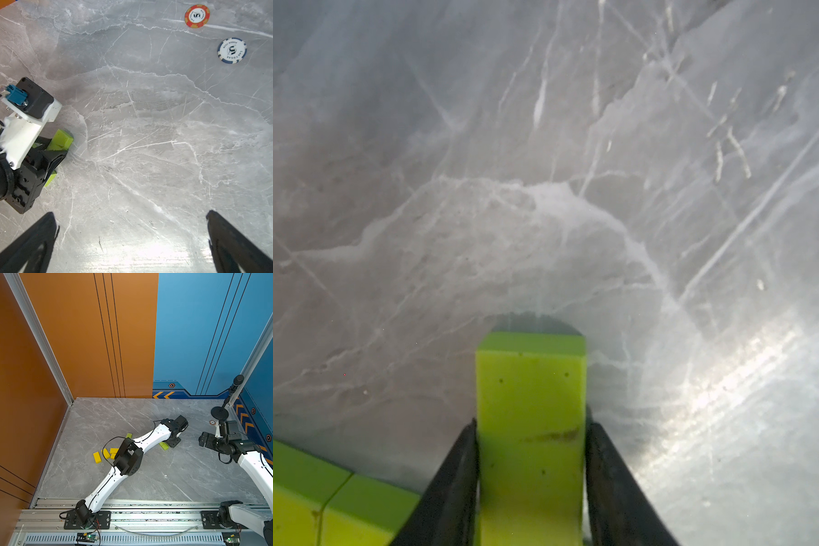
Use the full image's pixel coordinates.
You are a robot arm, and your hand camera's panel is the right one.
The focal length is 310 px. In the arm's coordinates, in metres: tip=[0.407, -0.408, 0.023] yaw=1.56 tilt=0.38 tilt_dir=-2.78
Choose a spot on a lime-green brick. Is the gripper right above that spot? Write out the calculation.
Lime-green brick: pixel (530, 378)
Spot straight below the gripper: (533, 441)
Error right in the image ≈ 0.001 m
Error up in the image ≈ 0.025 m
Image right, in the arm's axes = (cos(yaw), sin(yaw)) = (cos(1.56), sin(1.56)) = (0.011, 1.000)
Image up, in the arm's axes = (-sin(yaw), cos(yaw)) = (-1.000, 0.011)
Move = error right × image right + error up × image up = 0.001 × (0.011, 1.000) + 0.025 × (-1.000, 0.011) = (-0.025, 0.001) m
Target = tip + move = (0.407, -0.408) + (-0.025, 0.001) = (0.382, -0.407) m
Length of the move = √((-0.025)² + 0.001²) = 0.025 m
Lined up (within 0.02 m)? 0.025 ≥ 0.02, so no
